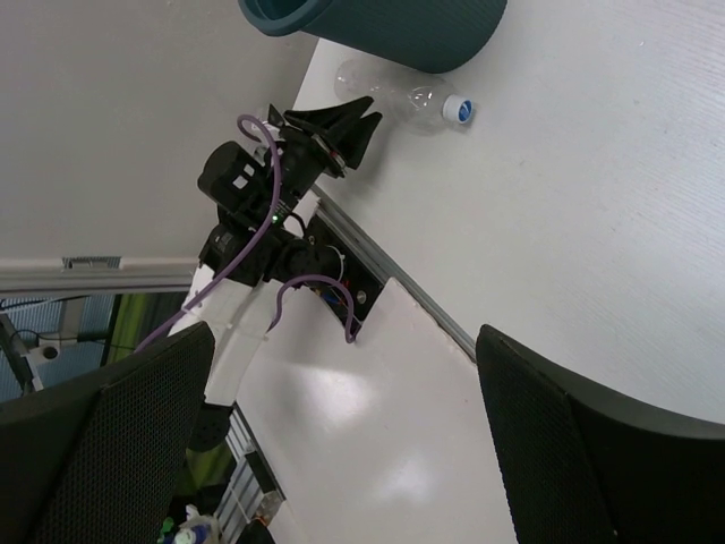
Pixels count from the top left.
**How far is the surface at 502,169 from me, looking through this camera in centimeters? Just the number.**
52

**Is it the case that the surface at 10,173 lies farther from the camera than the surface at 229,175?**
Yes

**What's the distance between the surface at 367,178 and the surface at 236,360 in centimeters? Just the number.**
33

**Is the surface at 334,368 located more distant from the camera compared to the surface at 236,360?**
Yes

